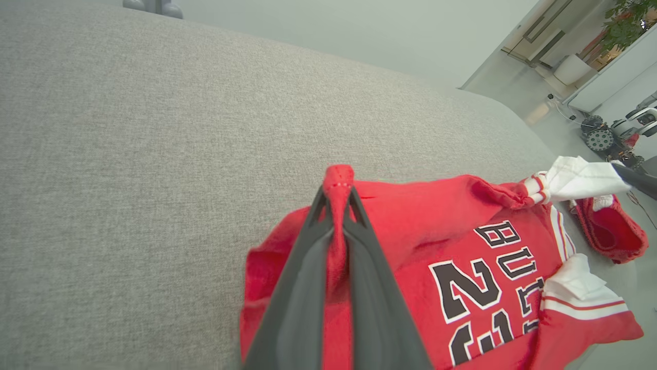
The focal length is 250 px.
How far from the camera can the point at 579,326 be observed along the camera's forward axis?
22.6 cm

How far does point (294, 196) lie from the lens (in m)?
0.18

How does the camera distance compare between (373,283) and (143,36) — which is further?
(143,36)

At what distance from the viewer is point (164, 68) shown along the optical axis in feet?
0.69

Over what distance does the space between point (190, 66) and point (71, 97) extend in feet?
0.30

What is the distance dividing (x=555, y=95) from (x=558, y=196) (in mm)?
2947

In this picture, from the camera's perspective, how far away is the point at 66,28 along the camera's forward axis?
0.20 metres

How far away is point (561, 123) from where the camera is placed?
6.925ft

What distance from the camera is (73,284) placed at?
113 millimetres

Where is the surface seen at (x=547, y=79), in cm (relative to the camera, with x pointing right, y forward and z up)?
(248.4, 273.8, 110.2)

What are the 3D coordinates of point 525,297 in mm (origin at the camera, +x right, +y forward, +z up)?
(181, 223, -112)

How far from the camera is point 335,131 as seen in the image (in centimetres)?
24.3

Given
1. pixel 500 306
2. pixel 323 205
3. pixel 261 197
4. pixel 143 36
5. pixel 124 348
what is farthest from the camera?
pixel 143 36

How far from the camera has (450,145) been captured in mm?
319

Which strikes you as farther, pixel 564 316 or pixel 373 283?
pixel 564 316

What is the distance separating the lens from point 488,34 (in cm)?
71.9

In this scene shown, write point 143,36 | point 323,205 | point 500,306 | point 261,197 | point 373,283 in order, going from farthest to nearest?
point 143,36 > point 500,306 > point 261,197 > point 323,205 > point 373,283

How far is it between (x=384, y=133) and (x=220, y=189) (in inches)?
7.10

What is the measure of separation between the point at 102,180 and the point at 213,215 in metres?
0.07

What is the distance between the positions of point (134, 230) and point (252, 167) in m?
0.08

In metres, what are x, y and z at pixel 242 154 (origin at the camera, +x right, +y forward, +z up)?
(-0.064, 0.186, 0.017)

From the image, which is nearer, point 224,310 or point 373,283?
point 373,283

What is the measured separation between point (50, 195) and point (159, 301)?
8.4 centimetres
